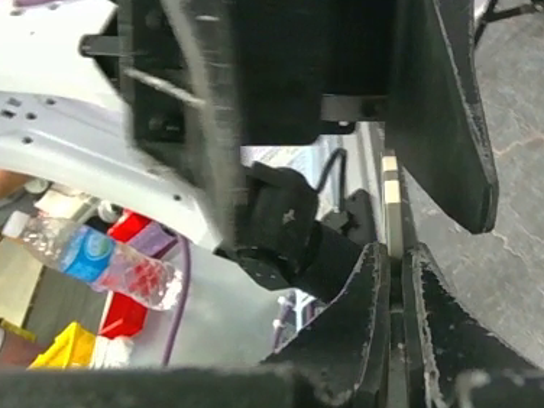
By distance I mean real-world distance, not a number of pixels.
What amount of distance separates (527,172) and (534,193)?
0.023 meters

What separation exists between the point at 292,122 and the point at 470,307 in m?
0.316

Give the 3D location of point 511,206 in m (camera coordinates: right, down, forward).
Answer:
(0.192, 0.002, 0.478)

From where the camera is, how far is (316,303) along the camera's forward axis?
24.82 inches

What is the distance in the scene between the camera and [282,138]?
20.7 centimetres

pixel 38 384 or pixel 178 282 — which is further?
pixel 178 282

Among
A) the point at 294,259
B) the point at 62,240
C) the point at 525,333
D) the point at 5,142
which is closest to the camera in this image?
the point at 525,333

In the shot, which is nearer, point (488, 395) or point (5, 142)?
point (488, 395)

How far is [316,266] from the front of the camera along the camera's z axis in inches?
21.21

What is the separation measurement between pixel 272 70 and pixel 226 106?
0.067 m

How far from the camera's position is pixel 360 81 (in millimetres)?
214

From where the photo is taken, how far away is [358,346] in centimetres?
8.4

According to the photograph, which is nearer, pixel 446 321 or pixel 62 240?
pixel 446 321

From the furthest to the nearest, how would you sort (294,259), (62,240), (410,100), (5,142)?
(62,240) > (294,259) > (5,142) > (410,100)

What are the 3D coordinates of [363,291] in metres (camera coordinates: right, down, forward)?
(0.016, 0.015, 0.108)

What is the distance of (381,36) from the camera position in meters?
0.206

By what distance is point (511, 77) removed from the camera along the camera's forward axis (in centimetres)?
55.3

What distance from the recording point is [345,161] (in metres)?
0.704

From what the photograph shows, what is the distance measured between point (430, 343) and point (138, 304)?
91.1 cm

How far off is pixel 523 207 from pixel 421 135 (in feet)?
1.094

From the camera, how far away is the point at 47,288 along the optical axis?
4338mm

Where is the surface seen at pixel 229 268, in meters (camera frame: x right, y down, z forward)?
(-0.048, 0.080, 0.818)

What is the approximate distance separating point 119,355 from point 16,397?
37.65 inches
